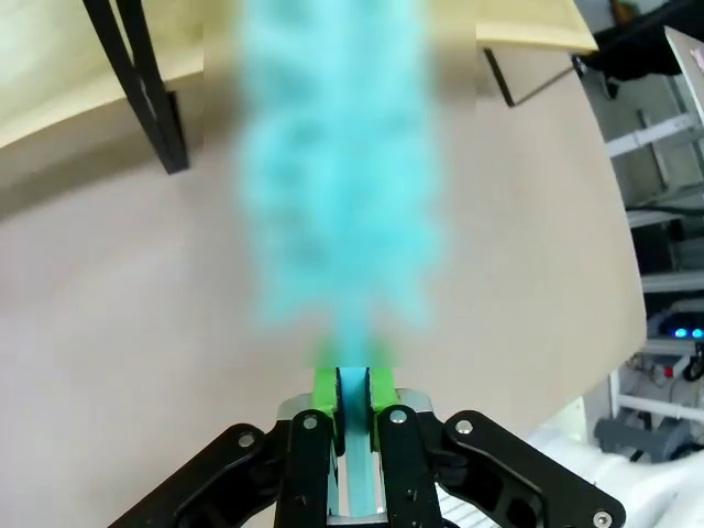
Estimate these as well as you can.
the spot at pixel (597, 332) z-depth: 0.487 m
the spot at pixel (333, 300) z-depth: 0.113 m
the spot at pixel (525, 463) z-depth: 0.085 m
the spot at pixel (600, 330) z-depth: 0.488 m
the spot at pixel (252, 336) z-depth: 0.358 m
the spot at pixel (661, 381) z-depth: 1.663 m
